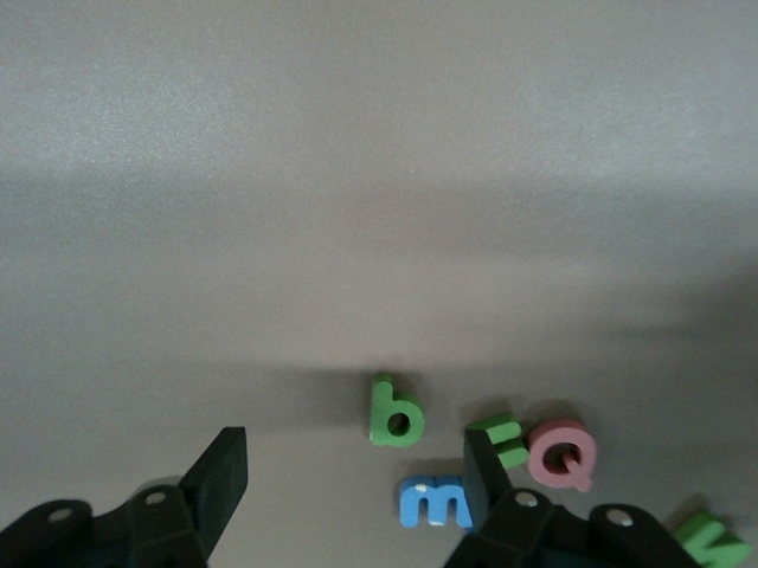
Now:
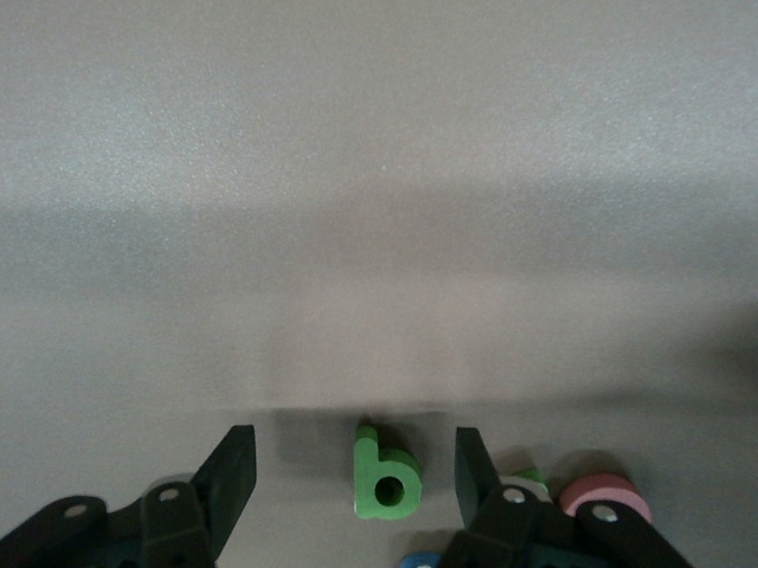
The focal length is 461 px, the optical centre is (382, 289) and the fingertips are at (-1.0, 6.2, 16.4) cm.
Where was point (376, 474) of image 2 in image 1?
[389, 410]
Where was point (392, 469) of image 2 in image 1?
[402, 407]
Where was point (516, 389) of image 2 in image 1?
[502, 350]
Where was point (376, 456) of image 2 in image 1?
[390, 396]
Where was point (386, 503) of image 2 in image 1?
[396, 433]
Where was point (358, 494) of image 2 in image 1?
[374, 425]
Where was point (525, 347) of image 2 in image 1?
[510, 317]
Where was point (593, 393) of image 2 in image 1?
[560, 355]
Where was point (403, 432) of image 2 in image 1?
[411, 379]
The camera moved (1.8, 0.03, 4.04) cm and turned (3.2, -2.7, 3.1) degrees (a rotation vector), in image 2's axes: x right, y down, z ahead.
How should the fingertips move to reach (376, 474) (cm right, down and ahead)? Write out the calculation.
In image 1: (389, 410)
Lens distortion: small
With the camera's turn undone = (389, 410) rotated by (-3.2, 2.7, -3.1) degrees = (418, 437)
Parallax in x = 418 - 376 = 42 px
Pixels from centre = 418 - 382 = 36 px
Depth = (focal length * move right - pixels from centre * move ahead) / parallax = (461 * 1.8 - 36 * 4.04) / 42 = (829.8 - 145.44) / 42 = 684.36 / 42 = 16.3 cm
Right of the camera = (x - centre x) * depth / focal length = (376 - 382) * 16.3 / 461 = -0.2 cm
Down from the camera = (y - centre y) * depth / focal length = (474 - 289) * 16.3 / 461 = 6.5 cm
Offset = (right, down, depth) - fingertips = (-0.2, 6.5, 16.3) - (-1.0, 6.2, 16.4) = (0.8, 0.3, -0.1) cm
Between the fingers? yes
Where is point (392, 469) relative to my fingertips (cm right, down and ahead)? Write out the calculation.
In image 1: (402, 407)
Lens distortion: small
With the camera's turn undone = (402, 407) rotated by (-3.2, 2.7, -3.1) degrees = (432, 433)
Parallax in x = 432 - 392 = 40 px
Pixels from centre = 432 - 382 = 50 px
Depth = (focal length * move right - pixels from centre * move ahead) / parallax = (461 * 1.8 - 50 * 4.04) / 40 = (829.8 - 202) / 40 = 627.8 / 40 = 15.7 cm
Right of the camera = (x - centre x) * depth / focal length = (392 - 382) * 15.7 / 461 = 0.3 cm
Down from the camera = (y - centre y) * depth / focal length = (469 - 289) * 15.7 / 461 = 6.1 cm
Offset = (right, down, depth) - fingertips = (0.3, 6.1, 15.7) - (-1.0, 6.2, 16.4) = (1.3, -0.1, -0.7) cm
Between the fingers? yes
